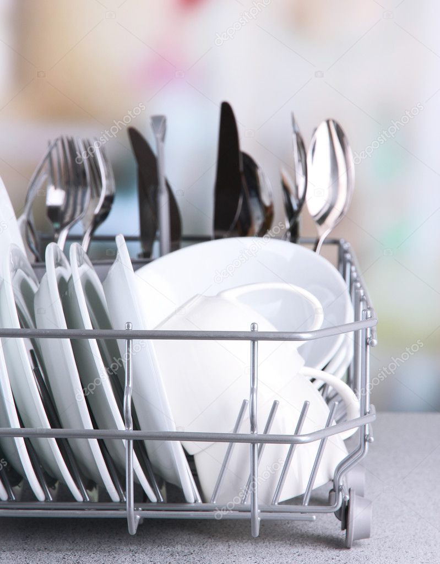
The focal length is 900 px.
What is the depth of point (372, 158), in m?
0.846
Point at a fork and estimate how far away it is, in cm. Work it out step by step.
Position in the image: (67, 188)
Edge pixels: (63, 249), (70, 137)
Size in pixels = sqrt((70 - 63)**2 + (249 - 137)**2) = 112 px
Actual size ~ 9.8 cm
Distance = focal length * actual size / size in pixels = 900 * 9.8 / 112 = 78.8 cm
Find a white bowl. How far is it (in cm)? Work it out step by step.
Position in the image: (251, 269)
Edge pixels: (139, 269), (349, 301)
Size in pixels = sqrt((349 - 139)**2 + (301 - 269)**2) = 212 px
Actual size ~ 16.0 cm
Distance = focal length * actual size / size in pixels = 900 * 16.0 / 212 = 67.9 cm
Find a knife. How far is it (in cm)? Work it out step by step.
Position in the image: (231, 182)
Edge pixels: (226, 102), (233, 236)
Size in pixels = sqrt((233 - 226)**2 + (236 - 102)**2) = 134 px
Actual size ~ 11.7 cm
Distance = focal length * actual size / size in pixels = 900 * 11.7 / 134 = 78.6 cm
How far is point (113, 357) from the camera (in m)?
0.609
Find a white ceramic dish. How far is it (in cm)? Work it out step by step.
Position in the image: (146, 375)
Edge pixels: (117, 237), (189, 501)
Size in pixels = sqrt((189 - 117)**2 + (501 - 237)**2) = 274 px
Actual size ~ 16.7 cm
Distance = focal length * actual size / size in pixels = 900 * 16.7 / 274 = 54.9 cm
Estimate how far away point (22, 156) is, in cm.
84.2
